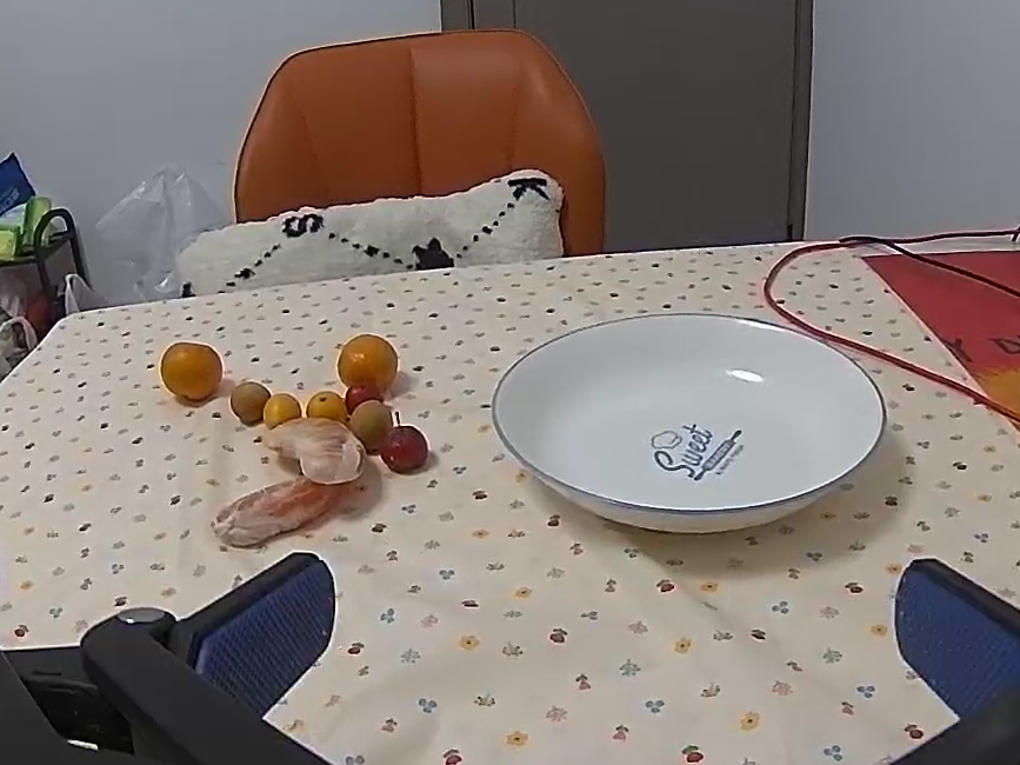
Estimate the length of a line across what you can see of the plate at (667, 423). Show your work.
Real span ≈ 20.4 cm
Edge pixels: (494, 423), (885, 423)
Span in the image = 885 - 494 = 391 px
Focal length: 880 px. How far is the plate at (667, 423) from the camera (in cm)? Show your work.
Depth = focal length * real span / span in the image = 880 * 20.4 / 391 = 45.9 cm
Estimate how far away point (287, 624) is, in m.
0.113
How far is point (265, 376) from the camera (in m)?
0.584
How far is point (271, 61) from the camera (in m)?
1.903
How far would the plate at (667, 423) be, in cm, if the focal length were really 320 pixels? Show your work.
Depth = focal length * real span / span in the image = 320 * 20.4 / 391 = 16.7 cm
